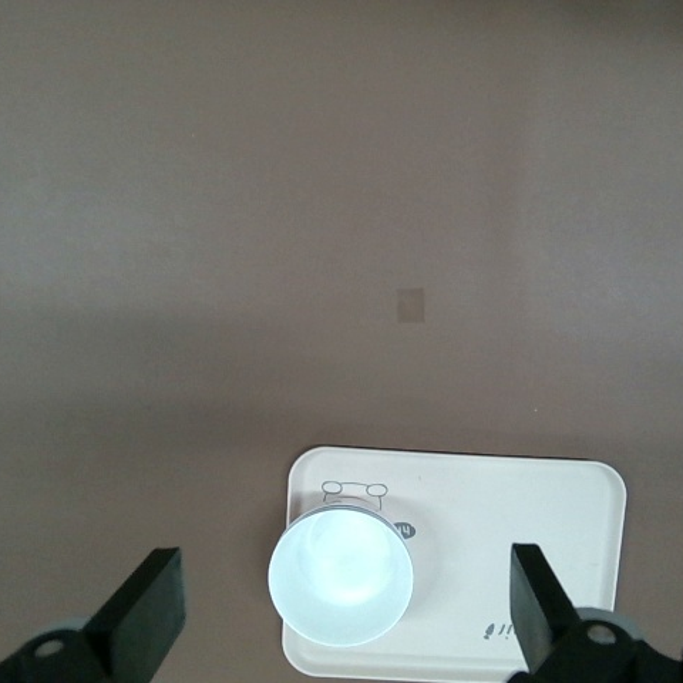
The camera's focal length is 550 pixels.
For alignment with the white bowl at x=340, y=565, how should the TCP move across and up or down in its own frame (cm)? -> Shift 2.9 cm to the left and 16.1 cm down.
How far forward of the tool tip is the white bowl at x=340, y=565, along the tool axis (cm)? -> Looks like 31.4 cm.
